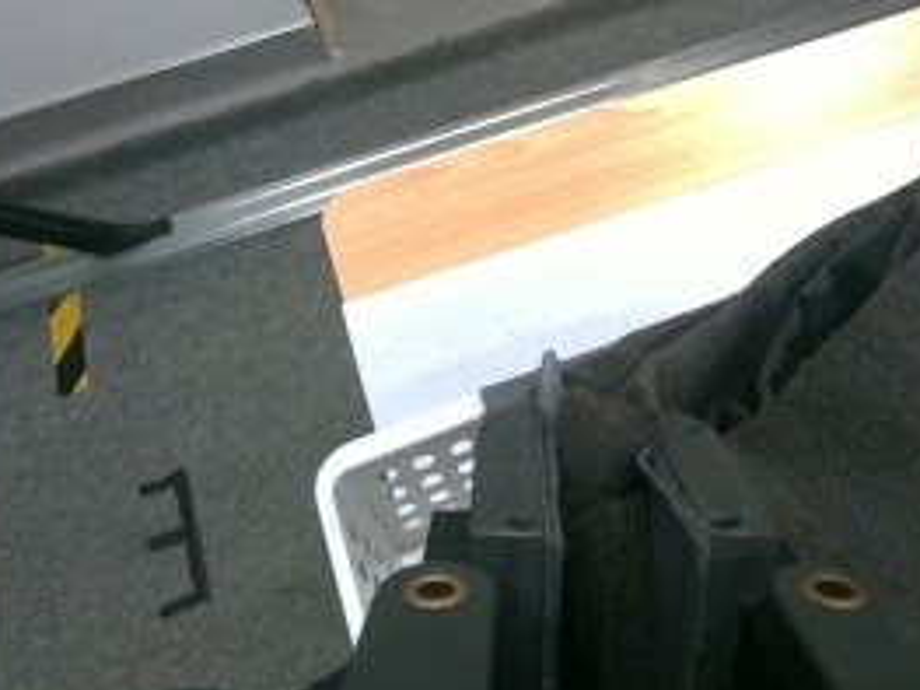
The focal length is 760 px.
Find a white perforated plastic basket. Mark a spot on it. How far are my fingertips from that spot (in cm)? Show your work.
Where the fingertips would meet: at (592, 471), depth ≈ 11.4 cm
White perforated plastic basket: at (397, 478), depth ≈ 28.9 cm
Forward = object depth - fingertip depth = 28.9 - 11.4 = 17.5 cm
Right of the fingertips ≈ -5.9 cm
Down from the fingertips ≈ 1.4 cm
Straight-line distance = √(forward² + right² + down²) = √(17.5² + (-5.9)² + 1.4²) = 18.5 cm
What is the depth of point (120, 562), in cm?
104.5
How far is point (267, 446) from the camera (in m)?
1.10
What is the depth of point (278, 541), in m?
1.04
